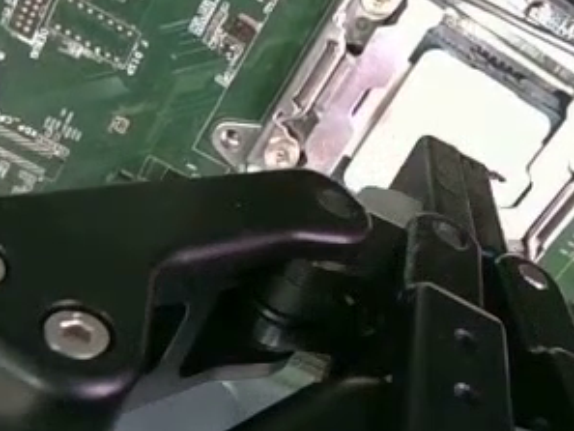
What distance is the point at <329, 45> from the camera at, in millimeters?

184 mm

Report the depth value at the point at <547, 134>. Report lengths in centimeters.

18.9 cm

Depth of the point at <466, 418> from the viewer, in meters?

0.077 m

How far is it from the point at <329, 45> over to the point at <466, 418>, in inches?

4.9 in

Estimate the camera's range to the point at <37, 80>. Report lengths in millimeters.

201 mm

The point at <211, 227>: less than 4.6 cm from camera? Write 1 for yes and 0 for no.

0

